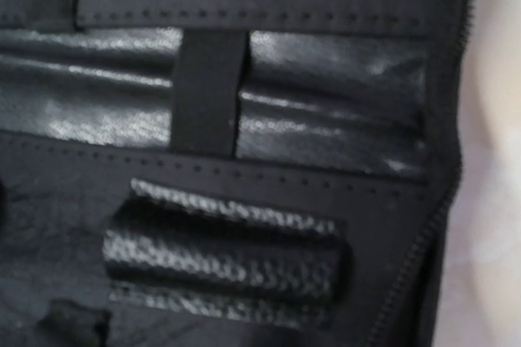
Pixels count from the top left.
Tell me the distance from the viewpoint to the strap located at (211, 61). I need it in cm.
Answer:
approx. 12.3 cm
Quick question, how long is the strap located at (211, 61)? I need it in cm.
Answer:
approx. 3.1 cm
